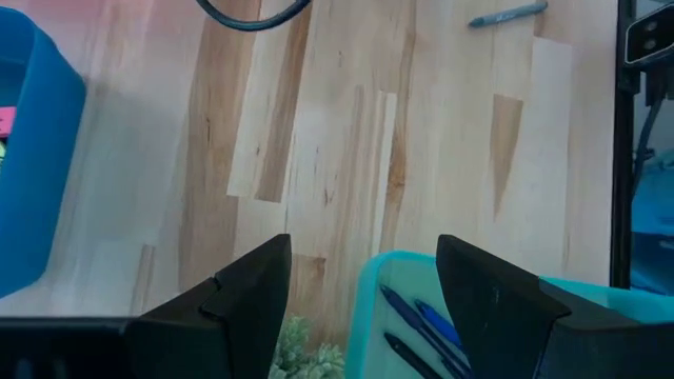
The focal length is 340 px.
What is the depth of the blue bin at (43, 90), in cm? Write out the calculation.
Physical span ~ 16.5 cm
Edge pixels: (42, 32), (42, 272)
Span in the image = 272 - 32 = 240 px
Distance = focal length * physical span / span in the image = 340 * 16.5 / 240 = 23.4 cm
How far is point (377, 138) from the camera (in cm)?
30.3
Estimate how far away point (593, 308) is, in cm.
6.2
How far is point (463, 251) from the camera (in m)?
0.092
